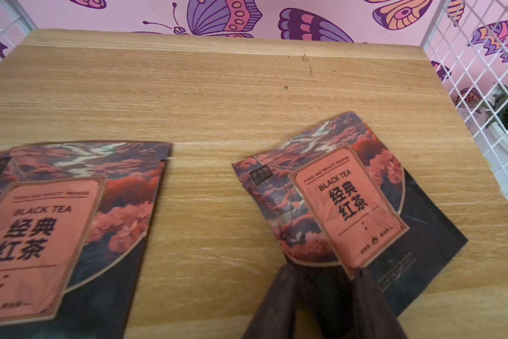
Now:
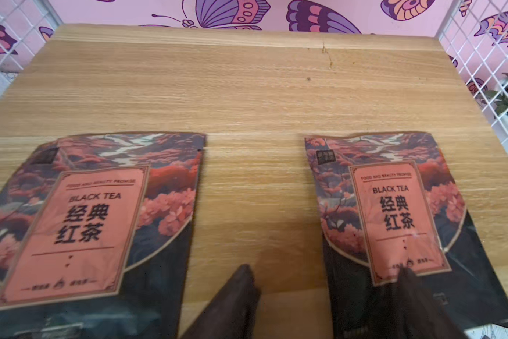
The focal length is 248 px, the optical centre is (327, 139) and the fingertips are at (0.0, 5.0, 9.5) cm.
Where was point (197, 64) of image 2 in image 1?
[171, 71]
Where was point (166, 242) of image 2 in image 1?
[116, 259]
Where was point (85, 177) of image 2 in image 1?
[34, 189]
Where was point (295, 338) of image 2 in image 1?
out of view
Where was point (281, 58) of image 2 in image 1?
[260, 66]
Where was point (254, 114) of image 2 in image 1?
[225, 123]
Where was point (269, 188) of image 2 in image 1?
[233, 201]
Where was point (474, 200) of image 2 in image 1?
[452, 215]
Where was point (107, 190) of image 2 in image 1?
[57, 202]
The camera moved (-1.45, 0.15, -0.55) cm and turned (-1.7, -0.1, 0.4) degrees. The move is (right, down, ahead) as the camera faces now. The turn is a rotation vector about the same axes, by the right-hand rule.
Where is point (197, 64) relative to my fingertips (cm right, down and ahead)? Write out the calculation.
Same point in image 1: (171, 71)
Lens distortion: small
Corrected for the turn = (171, 71) rotated by (1.7, 0.1, -0.4) degrees = (170, 64)
Disparity in x = 170 − 197 = -27 px
Pixels from centre = 170 − 327 = -157 px
Depth = (focal length × move right − pixels from centre × move ahead) / disparity = (248 × (-1.45) − (-157) × (-0.55)) / (-27) = (-359.6 − 86.35) / (-27) = -445.95 / (-27) = 16.5 cm
Right of the camera ≈ -8.6 cm
Down from the camera ≈ -4.7 cm
Offset = (right, down, depth) − fingertips = (-8.6, -4.7, 16.5) − (0.0, 5.0, 9.5) = (-8.6, -9.7, 7.0) cm
Between the fingers? no
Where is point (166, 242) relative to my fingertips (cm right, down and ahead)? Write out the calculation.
Same point in image 1: (116, 259)
Lens distortion: small
Corrected for the turn = (116, 259) rotated by (1.7, 0.1, -0.4) degrees = (120, 251)
Disparity in x = 120 − 166 = -46 px
Pixels from centre = 120 − 327 = -207 px
Depth = (focal length × move right − pixels from centre × move ahead) / disparity = (248 × (-1.45) − (-207) × (-0.55)) / (-46) = (-359.6 − 113.85) / (-46) = -473.45 / (-46) = 10.3 cm
Right of the camera ≈ -6.6 cm
Down from the camera ≈ 4.0 cm
Offset = (right, down, depth) − fingertips = (-6.6, 4.0, 10.3) − (0.0, 5.0, 9.5) = (-6.6, -1.0, 0.8) cm
Between the fingers? no
